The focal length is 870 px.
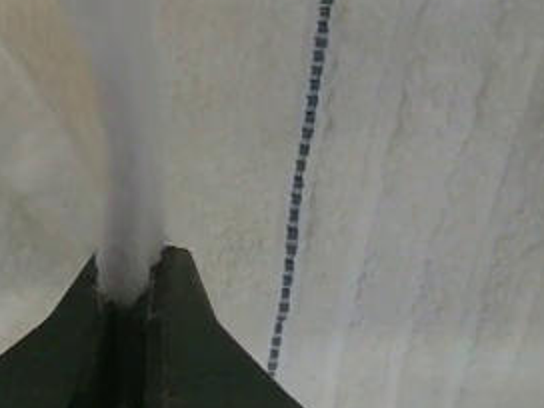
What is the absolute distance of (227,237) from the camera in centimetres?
18.9

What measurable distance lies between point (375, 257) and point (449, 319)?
0.088ft

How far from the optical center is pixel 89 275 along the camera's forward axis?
12.4 cm

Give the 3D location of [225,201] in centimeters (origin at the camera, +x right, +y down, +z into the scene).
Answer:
(-1.0, -0.1, 18.3)

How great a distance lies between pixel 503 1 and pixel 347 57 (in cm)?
3.1

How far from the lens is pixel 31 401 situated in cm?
8.0

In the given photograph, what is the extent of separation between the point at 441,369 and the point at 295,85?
86mm

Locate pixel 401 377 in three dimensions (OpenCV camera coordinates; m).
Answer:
(0.031, 0.042, 0.218)

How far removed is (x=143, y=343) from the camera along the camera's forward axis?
0.099 m

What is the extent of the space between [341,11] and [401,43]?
1.4 centimetres

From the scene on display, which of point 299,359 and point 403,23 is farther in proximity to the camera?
point 299,359

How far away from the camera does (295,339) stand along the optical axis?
207 millimetres

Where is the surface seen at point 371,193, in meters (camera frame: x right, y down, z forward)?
(0.020, -0.003, 0.187)

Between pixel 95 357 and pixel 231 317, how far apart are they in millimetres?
108

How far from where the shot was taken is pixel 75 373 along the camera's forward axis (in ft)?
0.289

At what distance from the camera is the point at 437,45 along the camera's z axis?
0.559 feet

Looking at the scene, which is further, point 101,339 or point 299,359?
point 299,359

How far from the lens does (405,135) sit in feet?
0.592

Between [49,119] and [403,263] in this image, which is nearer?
[49,119]

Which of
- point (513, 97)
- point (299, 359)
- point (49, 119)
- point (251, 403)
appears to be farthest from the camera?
point (299, 359)

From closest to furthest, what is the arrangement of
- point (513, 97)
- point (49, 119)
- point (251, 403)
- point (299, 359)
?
1. point (251, 403)
2. point (49, 119)
3. point (513, 97)
4. point (299, 359)

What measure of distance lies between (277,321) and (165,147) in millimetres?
54

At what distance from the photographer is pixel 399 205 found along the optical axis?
0.190 m
